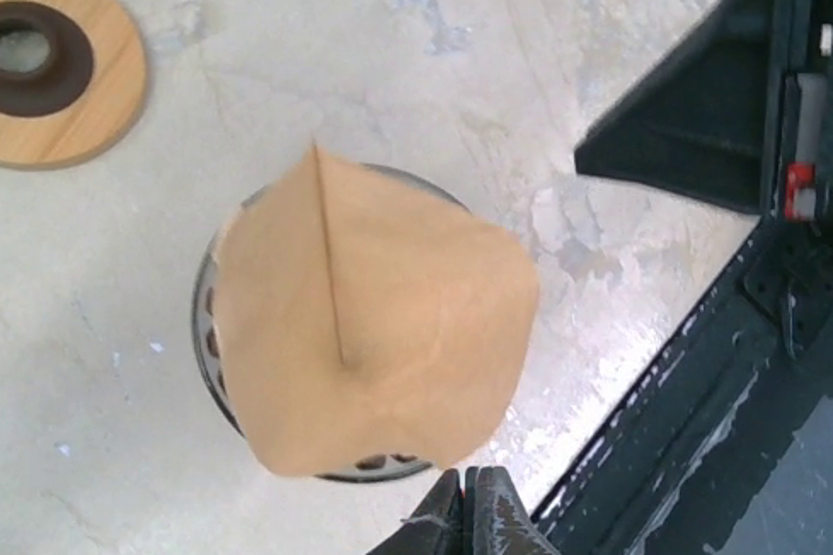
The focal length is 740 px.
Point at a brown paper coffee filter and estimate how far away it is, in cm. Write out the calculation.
Pixel: (377, 288)
Edge pixels: (304, 475), (417, 190)
Size in the image = sqrt((417 - 304)^2 + (475 - 190)^2) = 307 px
Actual size ≈ 9.7 cm
Depth = focal length * actual size / size in the image = 740 * 9.7 / 307 = 23.4 cm
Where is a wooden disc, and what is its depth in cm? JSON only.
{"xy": [46, 140], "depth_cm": 39.8}
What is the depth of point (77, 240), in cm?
40.6
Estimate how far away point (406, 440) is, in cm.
22.7
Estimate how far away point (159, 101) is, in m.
0.43
